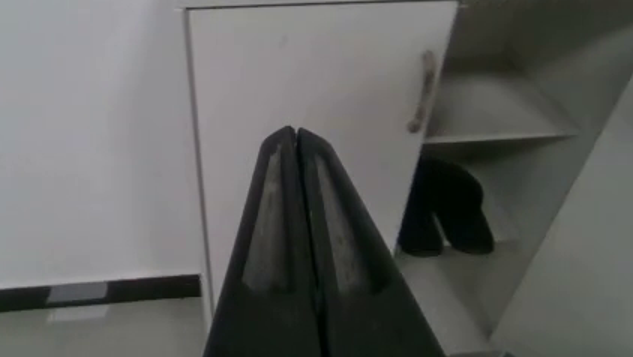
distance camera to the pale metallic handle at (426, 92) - 469 mm
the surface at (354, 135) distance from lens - 490 mm
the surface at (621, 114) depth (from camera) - 556 mm
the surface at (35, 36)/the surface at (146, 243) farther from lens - the surface at (146, 243)
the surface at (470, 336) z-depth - 827 mm
